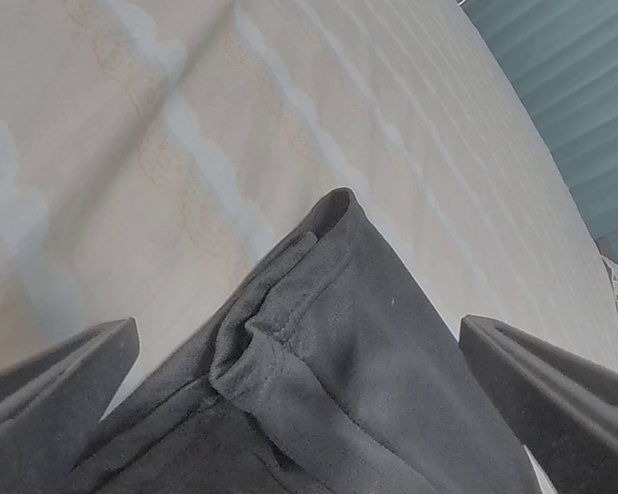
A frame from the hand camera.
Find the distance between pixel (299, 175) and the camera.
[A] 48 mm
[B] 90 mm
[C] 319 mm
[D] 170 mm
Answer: D
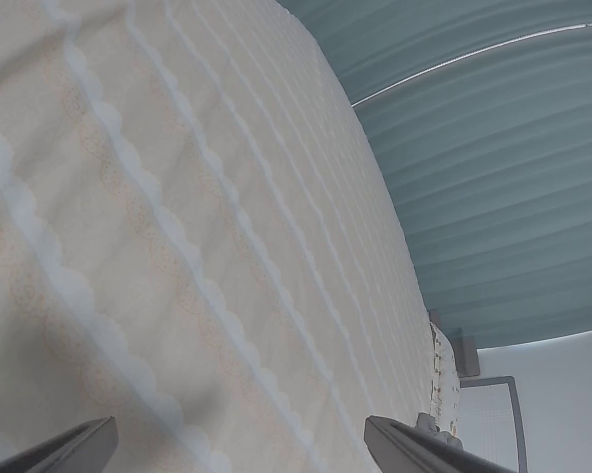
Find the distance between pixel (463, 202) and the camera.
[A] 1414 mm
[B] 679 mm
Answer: A
